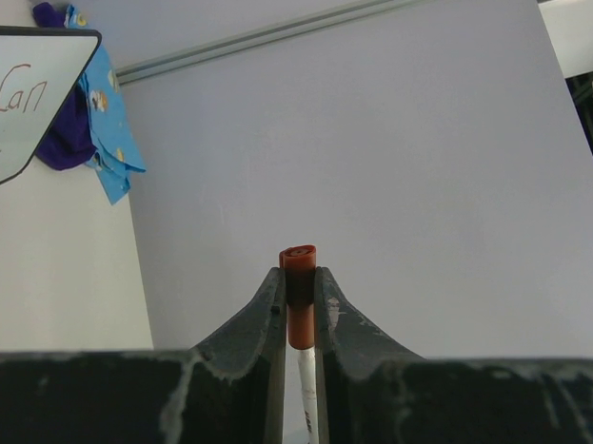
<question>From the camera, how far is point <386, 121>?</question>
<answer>86 cm.</answer>
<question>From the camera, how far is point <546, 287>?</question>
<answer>78 cm.</answer>
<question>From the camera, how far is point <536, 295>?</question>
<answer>78 cm.</answer>
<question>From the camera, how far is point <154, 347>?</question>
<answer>81 cm.</answer>
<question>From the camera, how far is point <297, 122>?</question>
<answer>89 cm.</answer>
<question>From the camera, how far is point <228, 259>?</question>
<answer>86 cm.</answer>
